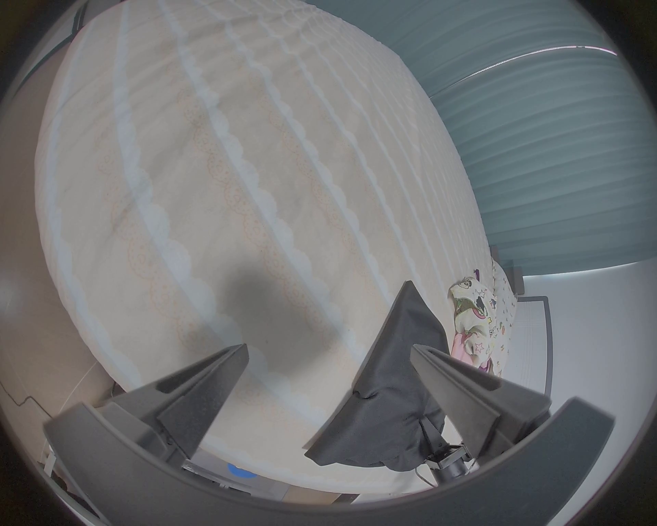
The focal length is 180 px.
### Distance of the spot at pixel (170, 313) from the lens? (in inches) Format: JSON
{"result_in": 3.4}

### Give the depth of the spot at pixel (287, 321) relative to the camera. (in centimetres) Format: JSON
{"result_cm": 13.3}

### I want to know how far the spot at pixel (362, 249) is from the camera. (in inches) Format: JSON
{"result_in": 7.5}

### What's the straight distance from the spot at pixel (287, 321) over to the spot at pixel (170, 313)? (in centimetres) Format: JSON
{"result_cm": 8.3}

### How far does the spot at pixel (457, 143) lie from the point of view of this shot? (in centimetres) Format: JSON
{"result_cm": 99.0}

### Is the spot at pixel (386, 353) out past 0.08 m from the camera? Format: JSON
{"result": true}

